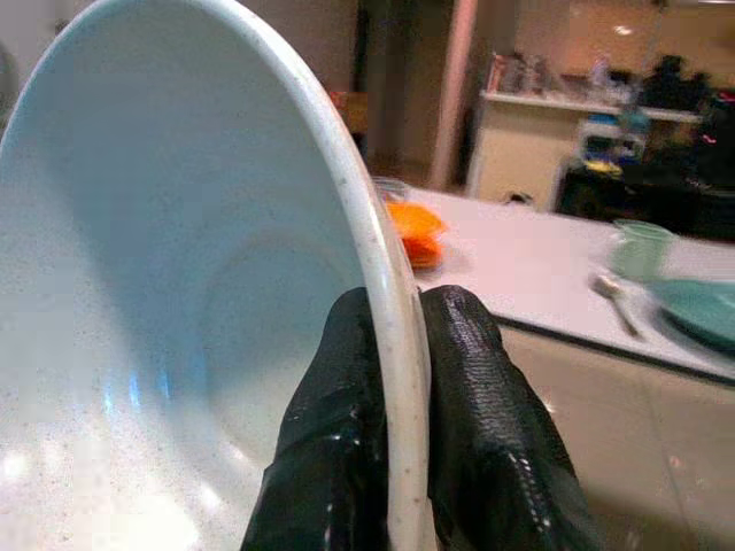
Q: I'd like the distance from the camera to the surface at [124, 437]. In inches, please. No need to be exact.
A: 5
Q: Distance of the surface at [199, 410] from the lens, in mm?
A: 138
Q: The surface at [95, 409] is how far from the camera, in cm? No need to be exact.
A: 14
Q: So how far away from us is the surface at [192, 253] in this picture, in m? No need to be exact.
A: 0.14
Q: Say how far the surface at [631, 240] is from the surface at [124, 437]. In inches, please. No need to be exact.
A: 28
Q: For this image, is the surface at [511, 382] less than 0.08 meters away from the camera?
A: yep
